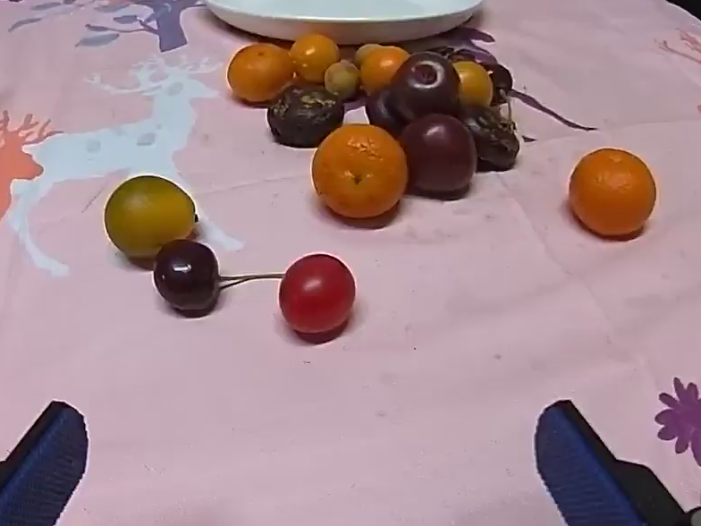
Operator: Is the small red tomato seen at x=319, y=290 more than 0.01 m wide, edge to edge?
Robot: yes
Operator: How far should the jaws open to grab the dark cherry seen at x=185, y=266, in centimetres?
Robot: Around 2.7 cm across.
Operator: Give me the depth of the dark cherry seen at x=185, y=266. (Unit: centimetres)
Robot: The dark cherry seen at x=185, y=266 sits about 21.7 cm away.
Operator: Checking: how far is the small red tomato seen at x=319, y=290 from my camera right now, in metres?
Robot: It's 0.202 m away.
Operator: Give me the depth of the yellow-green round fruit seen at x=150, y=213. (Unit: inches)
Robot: Close to 9.1 in.
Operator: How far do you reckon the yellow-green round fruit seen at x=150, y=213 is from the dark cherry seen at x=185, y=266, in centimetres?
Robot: approx 3.4 cm
